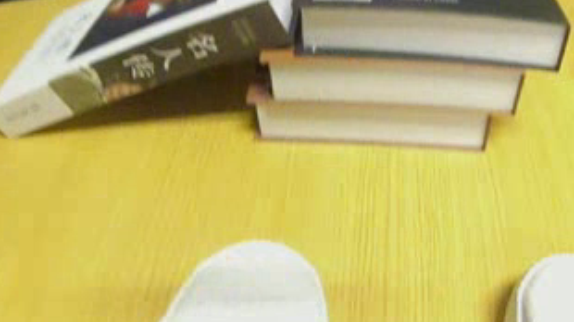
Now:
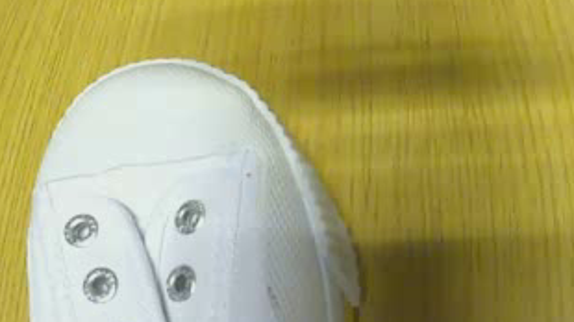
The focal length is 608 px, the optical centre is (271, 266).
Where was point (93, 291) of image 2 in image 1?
out of view
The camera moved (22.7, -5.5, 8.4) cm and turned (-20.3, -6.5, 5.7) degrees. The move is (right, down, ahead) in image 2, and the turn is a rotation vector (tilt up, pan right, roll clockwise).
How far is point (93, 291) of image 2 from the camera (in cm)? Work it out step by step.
Match in image 1: out of view, so can't triangulate
Estimated depth ~ 14.5 cm
